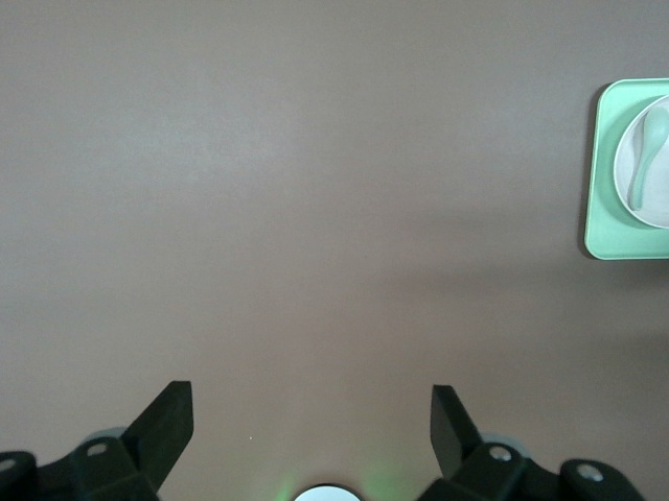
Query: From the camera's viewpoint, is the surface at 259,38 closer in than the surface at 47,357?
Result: Yep.
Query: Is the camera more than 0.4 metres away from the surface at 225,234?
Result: Yep.
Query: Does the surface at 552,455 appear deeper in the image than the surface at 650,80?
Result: Yep.
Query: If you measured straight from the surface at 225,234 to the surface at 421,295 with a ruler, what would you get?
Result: 0.326 metres.
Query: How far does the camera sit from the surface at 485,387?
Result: 0.677 metres.
